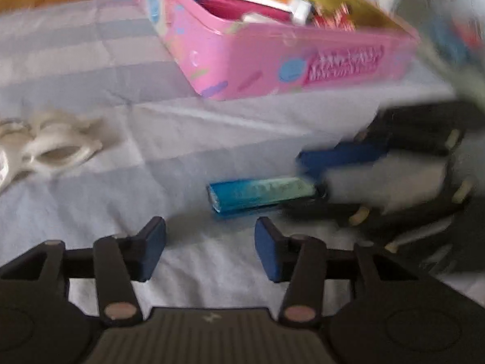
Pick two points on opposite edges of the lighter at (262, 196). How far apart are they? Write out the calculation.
Actual size ≈ 1.7 cm
Edges: (259, 179), (264, 207)
Size in the image = √((264 - 259)² + (207 - 179)²) = 28 px
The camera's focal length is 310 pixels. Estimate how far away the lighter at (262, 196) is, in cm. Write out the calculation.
Depth = focal length · actual size / size in the image = 310 · 1.7 / 28 = 18.8 cm
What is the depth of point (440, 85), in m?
0.375
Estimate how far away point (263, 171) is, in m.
0.197
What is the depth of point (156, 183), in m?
0.178
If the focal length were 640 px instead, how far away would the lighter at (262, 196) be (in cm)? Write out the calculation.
Depth = focal length · actual size / size in the image = 640 · 1.7 / 28 = 38.9 cm
